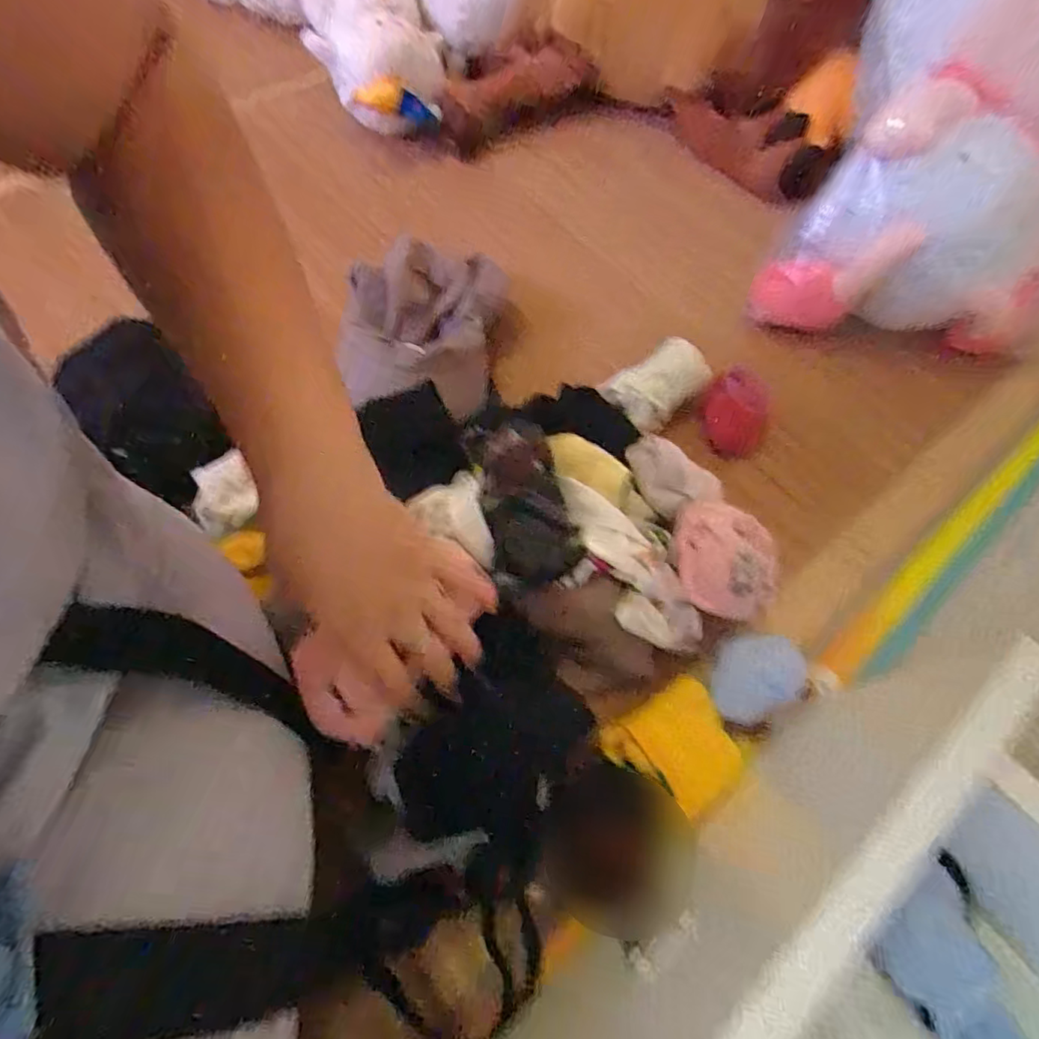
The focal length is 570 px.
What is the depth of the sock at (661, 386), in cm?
51.5
